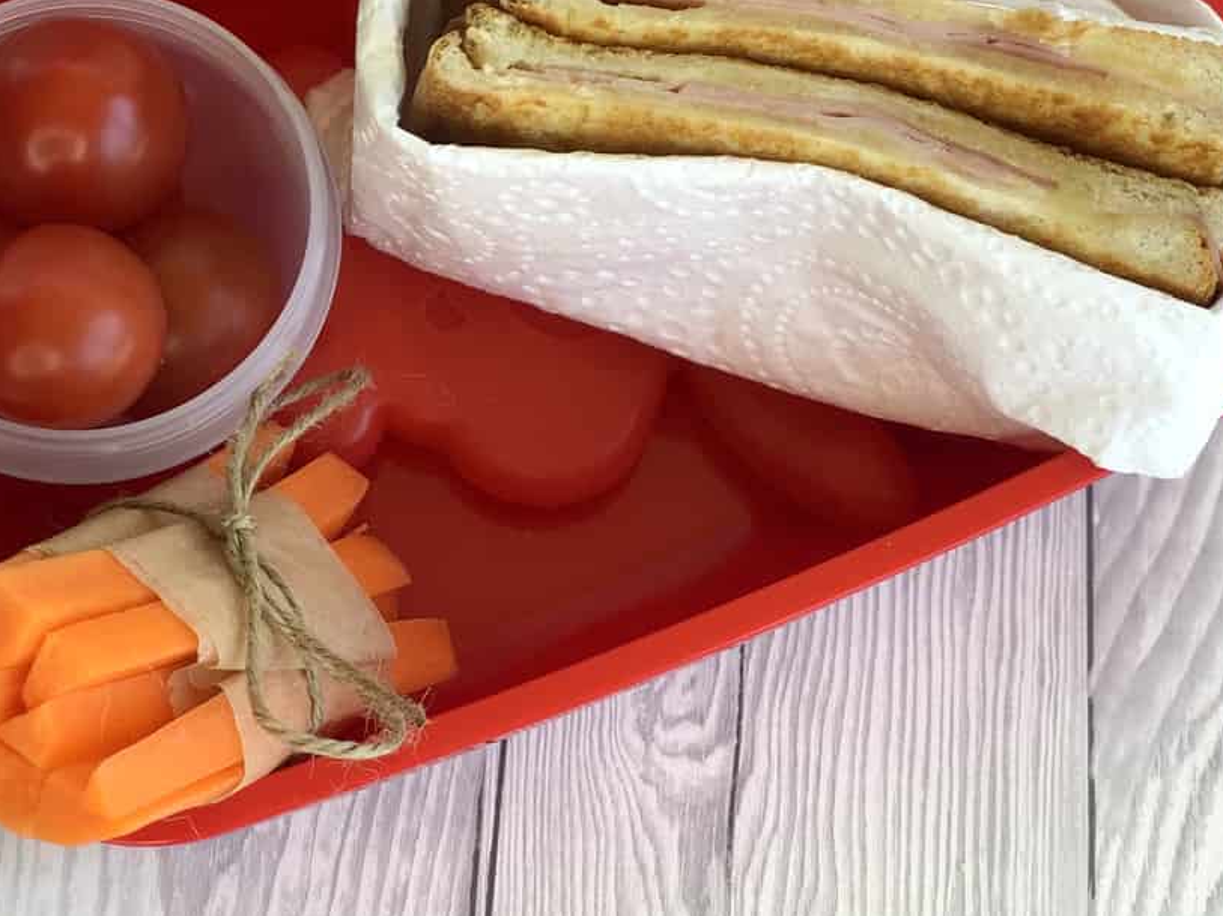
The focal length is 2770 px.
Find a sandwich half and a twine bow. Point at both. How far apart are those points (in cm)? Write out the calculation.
Sandwich half: pixel (835, 137), depth ≈ 36.5 cm
Twine bow: pixel (276, 590), depth ≈ 35.3 cm
Offset in the image plane ≈ 9.3 cm
Depth offset = 36.5 - 35.3 = 1.2 cm
Straight-line distance = √(offset in the image plane² + depth offset²) = √(9.3² + 1.2²) = 9.4 cm
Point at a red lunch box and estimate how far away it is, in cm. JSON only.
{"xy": [300, 0], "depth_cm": 42.1}
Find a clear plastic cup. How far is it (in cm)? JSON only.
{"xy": [217, 176], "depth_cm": 41.0}
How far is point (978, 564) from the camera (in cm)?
41.0
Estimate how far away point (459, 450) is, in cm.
40.0
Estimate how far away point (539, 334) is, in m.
0.405
